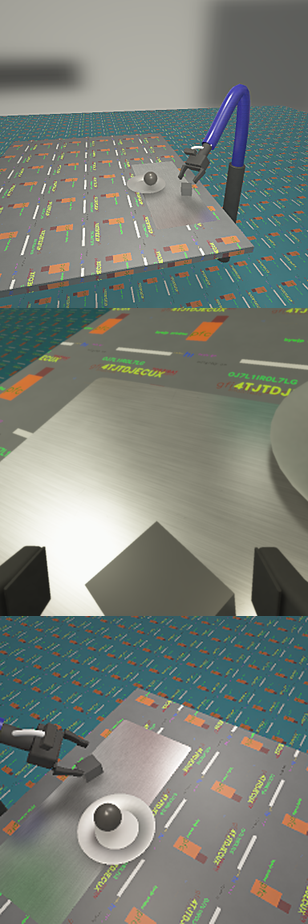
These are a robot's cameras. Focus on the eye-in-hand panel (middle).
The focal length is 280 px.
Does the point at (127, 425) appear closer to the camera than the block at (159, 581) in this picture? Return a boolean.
False
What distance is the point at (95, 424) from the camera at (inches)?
Approximately 11.6 inches
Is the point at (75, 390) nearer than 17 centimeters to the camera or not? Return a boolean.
False
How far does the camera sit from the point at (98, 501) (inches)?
Approximately 8.8 inches
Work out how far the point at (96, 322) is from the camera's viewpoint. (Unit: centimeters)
Approximately 51.1 centimeters
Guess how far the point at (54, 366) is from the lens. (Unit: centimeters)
Approximately 41.9 centimeters
